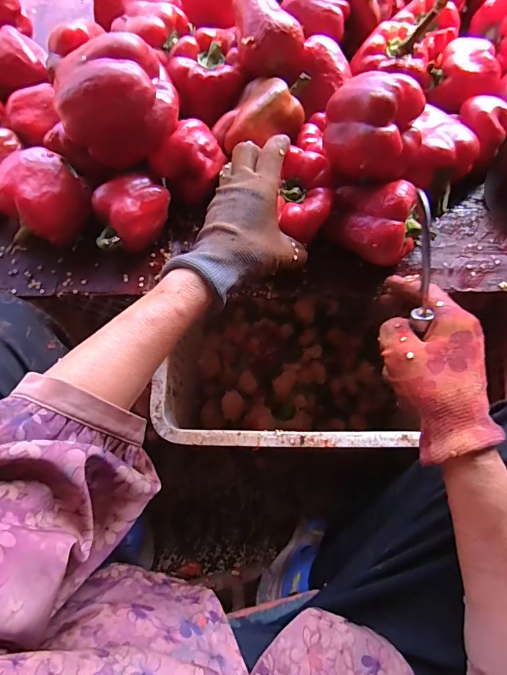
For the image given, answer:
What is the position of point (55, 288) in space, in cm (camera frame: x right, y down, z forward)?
(-20.3, -5.0, 41.1)

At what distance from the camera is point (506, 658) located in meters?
0.255

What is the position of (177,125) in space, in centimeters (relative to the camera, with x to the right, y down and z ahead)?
(-7.2, -20.0, 37.9)

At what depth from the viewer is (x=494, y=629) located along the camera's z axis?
0.263m

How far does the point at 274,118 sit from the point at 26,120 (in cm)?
25.7

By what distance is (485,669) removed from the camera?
264mm

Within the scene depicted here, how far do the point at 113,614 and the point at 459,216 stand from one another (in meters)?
0.491

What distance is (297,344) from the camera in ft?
2.302

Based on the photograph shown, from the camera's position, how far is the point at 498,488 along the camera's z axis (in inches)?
10.28

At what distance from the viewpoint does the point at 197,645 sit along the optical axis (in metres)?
0.267

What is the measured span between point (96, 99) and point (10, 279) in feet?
0.661

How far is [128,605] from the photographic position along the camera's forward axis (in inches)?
10.86

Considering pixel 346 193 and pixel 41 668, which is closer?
pixel 41 668

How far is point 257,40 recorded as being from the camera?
1.281ft

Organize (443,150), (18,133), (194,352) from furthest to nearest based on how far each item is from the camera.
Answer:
(194,352) > (18,133) > (443,150)

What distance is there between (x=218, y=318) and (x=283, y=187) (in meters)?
0.383

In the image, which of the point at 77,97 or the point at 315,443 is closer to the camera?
the point at 77,97

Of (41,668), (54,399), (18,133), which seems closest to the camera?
(41,668)

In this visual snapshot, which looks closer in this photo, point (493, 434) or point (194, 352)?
point (493, 434)

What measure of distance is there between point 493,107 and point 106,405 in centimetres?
47.3

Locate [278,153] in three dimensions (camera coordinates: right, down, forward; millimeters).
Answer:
(22, -164, 356)

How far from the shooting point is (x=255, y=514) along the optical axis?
674mm

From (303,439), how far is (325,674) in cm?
19.3
